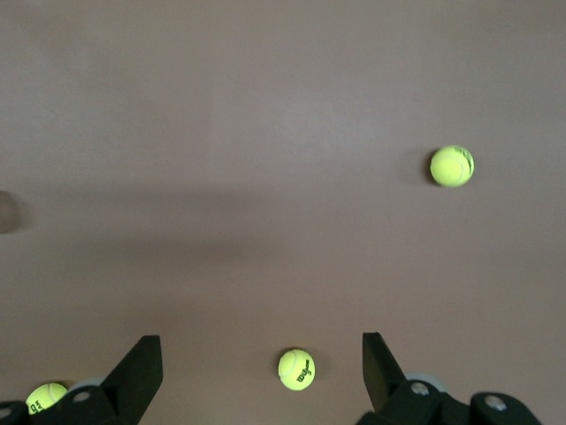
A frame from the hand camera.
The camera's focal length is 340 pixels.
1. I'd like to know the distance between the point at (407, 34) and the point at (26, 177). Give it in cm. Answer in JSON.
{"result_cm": 69.0}
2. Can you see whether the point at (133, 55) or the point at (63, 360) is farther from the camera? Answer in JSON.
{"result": "point at (63, 360)"}
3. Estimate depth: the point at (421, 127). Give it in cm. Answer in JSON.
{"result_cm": 58.8}
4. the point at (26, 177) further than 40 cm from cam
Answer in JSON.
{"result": true}
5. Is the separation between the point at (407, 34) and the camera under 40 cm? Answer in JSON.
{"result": false}
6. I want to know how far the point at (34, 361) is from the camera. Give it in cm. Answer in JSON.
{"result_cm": 64.8}
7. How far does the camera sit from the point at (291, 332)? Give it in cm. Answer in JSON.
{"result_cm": 65.1}
